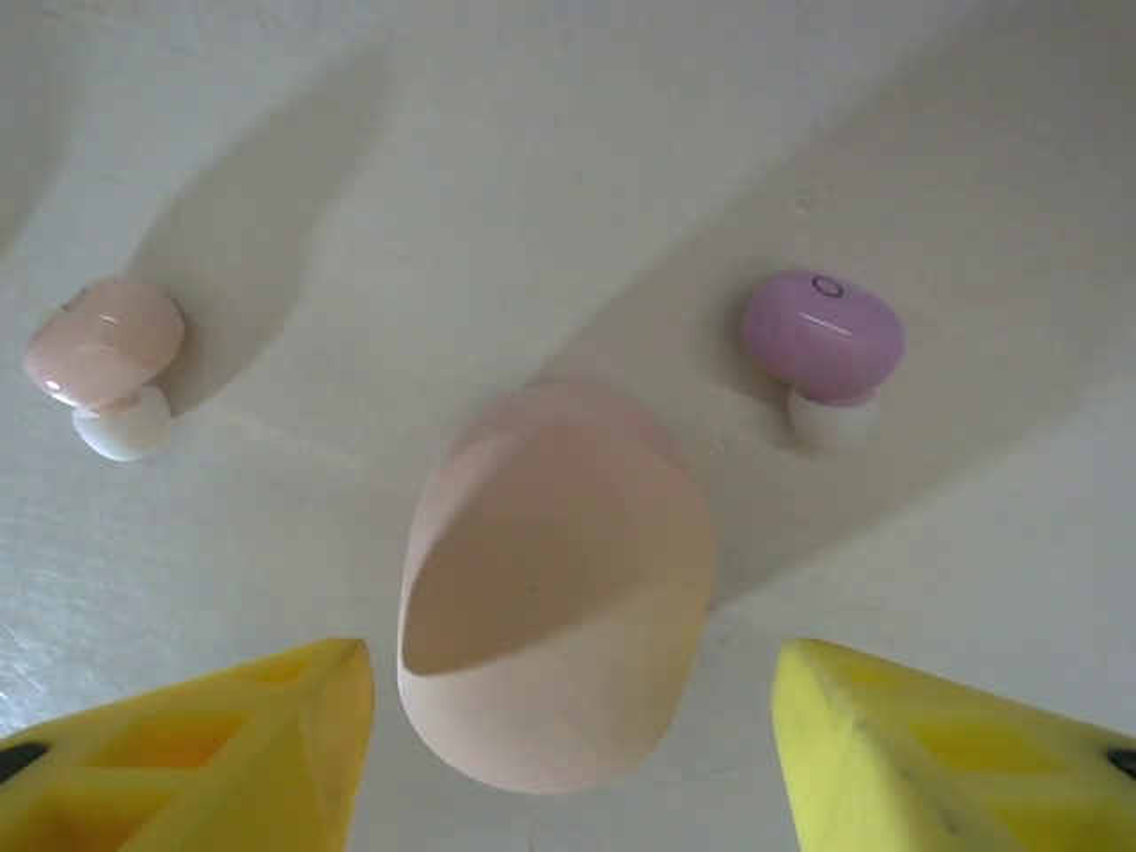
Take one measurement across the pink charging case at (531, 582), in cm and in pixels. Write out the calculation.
True size ≈ 4.0 cm
Opposite edges: (406, 555), (703, 620)
Size in pixels = √((703 - 406)² + (620 - 555)²) = 304 px
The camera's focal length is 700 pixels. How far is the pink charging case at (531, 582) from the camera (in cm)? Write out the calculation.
Depth = focal length × true size / size in pixels = 700 × 4.0 / 304 = 9.2 cm
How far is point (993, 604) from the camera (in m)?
0.117
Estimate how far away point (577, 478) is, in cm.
8.6
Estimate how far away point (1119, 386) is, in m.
0.104
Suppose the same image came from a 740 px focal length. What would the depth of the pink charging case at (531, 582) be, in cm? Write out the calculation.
Depth = focal length × true size / size in pixels = 740 × 4.0 / 304 = 9.7 cm
